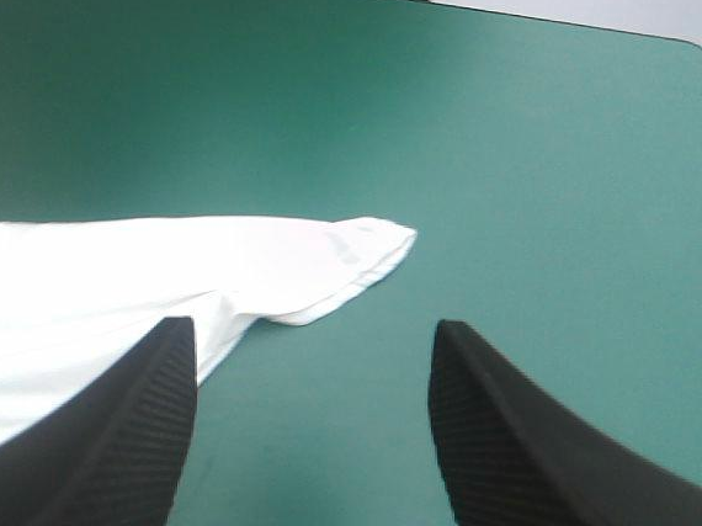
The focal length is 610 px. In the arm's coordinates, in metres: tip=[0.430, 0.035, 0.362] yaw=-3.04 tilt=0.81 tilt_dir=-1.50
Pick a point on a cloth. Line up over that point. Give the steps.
Cloth: at (27, 309)
Where the gripper would land: (288, 453)
Gap right in the picture ≈ -0.178 m
Gap up in the picture ≈ 0.086 m
Picture right, in the arm's axes = (cos(yaw), sin(yaw)) = (cos(-3.04), sin(-3.04)) = (-0.995, -0.101)
Picture up, in the arm's axes = (-sin(yaw), cos(yaw)) = (0.101, -0.995)
Move = gap right × picture right + gap up × picture up = -0.178 × (-0.995, -0.101) + 0.086 × (0.101, -0.995) = (0.186, -0.068) m
Target = tip + move = (0.430, 0.035) + (0.186, -0.068) = (0.616, -0.033) m
Length of the move = √(0.186² + (-0.068)²) = 0.198 m
Lined up before the move (within 0.02 m)? 0.198 ≥ 0.02, so no
